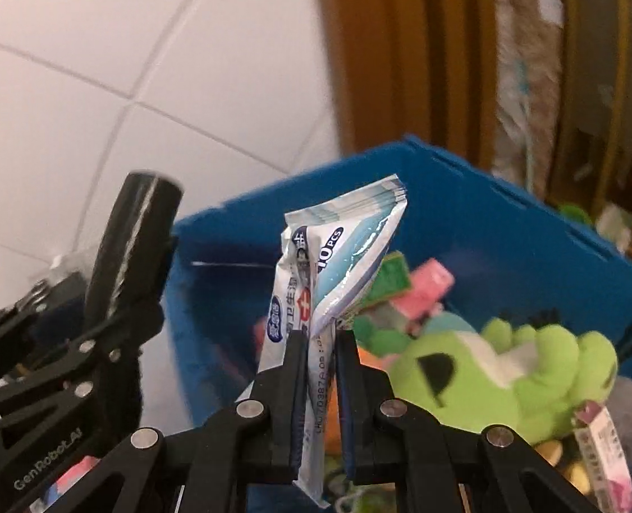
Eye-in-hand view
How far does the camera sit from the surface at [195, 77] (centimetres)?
Approximately 61.2 cm
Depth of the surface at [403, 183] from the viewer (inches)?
Approximately 21.5 in
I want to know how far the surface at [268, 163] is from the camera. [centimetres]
Approximately 79.7 cm
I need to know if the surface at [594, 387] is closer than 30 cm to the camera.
Yes
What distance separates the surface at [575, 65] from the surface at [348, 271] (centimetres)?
Approximately 134.1 cm
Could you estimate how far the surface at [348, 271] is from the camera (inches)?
Approximately 4.6 in
